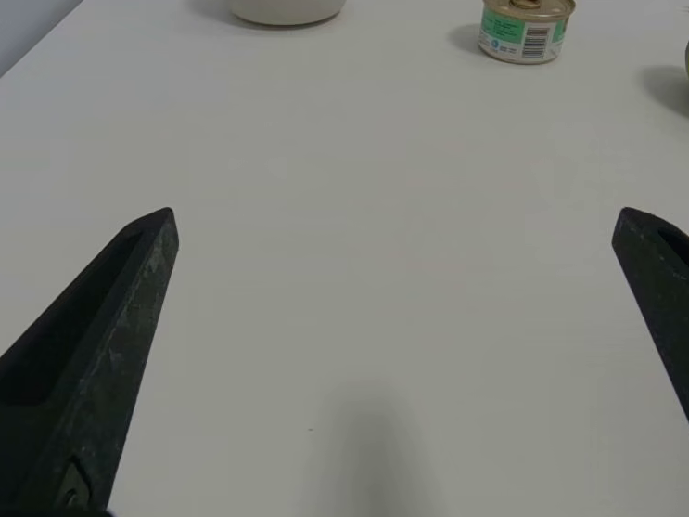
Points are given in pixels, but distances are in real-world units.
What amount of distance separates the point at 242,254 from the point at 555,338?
138 millimetres

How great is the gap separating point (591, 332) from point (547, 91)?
0.216 meters

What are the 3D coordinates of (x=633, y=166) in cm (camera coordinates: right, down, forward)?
(16.1, -5.1, 33.0)

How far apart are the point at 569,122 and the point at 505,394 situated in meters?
0.215

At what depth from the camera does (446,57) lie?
43.6cm

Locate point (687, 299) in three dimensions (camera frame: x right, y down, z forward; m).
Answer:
(0.056, 0.007, 0.097)

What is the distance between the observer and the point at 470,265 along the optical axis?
0.266 metres

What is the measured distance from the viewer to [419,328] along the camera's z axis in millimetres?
239

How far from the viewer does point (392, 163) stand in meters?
0.328

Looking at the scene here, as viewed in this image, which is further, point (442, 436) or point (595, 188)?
point (595, 188)

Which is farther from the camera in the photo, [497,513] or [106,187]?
[106,187]

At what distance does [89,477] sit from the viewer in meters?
0.079

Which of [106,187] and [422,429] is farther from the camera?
[106,187]

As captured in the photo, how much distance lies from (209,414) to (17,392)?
13.7 cm

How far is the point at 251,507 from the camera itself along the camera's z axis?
0.607ft

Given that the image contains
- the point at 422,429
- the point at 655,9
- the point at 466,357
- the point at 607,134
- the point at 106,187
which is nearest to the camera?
the point at 422,429

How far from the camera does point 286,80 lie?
1.327 feet

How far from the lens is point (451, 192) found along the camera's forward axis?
0.307 m

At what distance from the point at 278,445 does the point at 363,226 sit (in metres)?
0.119

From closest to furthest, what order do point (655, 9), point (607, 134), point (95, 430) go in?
point (95, 430), point (607, 134), point (655, 9)

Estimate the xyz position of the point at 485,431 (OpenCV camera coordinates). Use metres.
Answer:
(0.048, 0.058, 0.205)

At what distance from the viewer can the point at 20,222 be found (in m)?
0.288

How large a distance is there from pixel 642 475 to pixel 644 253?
0.115 meters
